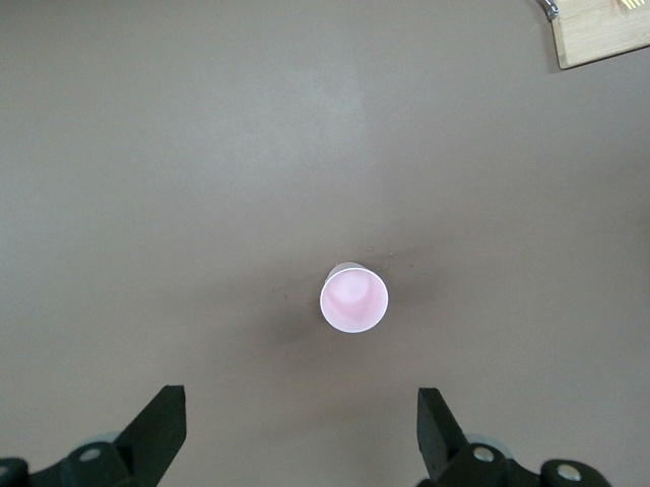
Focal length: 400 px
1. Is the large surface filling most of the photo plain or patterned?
Plain, with no printed pattern
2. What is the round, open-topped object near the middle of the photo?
A cup
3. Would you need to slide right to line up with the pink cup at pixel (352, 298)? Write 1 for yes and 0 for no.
1
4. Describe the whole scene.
A small cup that looks pink inside with a pale rim sits near the middle of a plain greyish-beige surface, with a few tiny droplets or specks beside it. Two dark gripper fingers reach in from the bottom corners. Part of a light wooden board with a metal piece shows in the top right corner.
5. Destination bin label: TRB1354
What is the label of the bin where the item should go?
TRB1354
